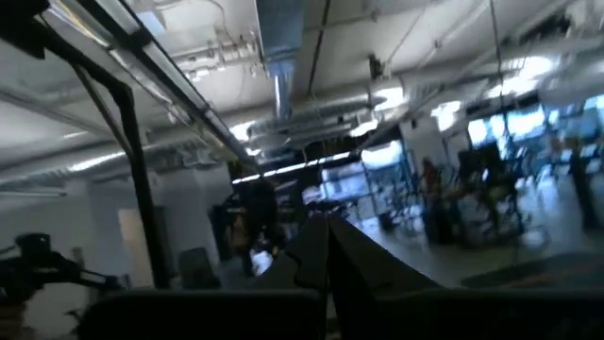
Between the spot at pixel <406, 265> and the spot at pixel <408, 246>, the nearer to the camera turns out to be the spot at pixel <406, 265>.
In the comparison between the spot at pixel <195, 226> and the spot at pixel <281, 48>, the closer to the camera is the spot at pixel <281, 48>.
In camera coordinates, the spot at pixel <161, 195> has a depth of 4.40 m.
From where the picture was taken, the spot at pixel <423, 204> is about 4.42 m away.
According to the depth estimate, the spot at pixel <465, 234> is 4.01 m from the camera.
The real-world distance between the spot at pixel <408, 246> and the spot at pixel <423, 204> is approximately 0.66 m.
